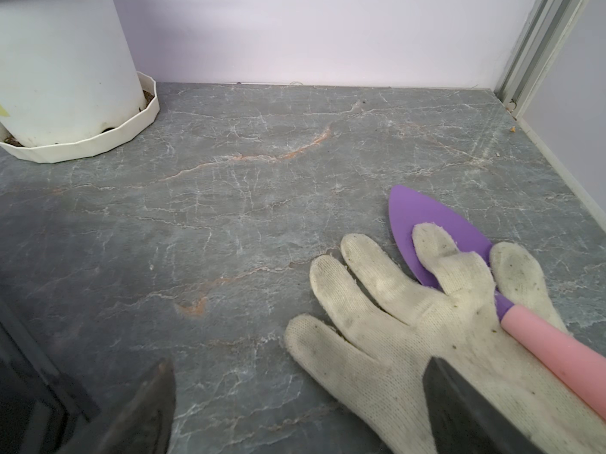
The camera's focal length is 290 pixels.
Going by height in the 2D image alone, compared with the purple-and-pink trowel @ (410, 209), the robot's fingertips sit lower.
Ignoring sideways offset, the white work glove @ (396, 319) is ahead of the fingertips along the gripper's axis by 6.7cm.
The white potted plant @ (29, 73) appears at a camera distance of 22.7cm.
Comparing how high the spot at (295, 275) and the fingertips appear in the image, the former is higher.
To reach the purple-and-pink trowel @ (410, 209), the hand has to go right.
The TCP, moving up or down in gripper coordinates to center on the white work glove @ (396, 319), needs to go 4.3cm down.
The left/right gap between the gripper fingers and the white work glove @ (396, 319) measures 5.8cm right.
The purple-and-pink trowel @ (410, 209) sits 23.0cm from the camera.
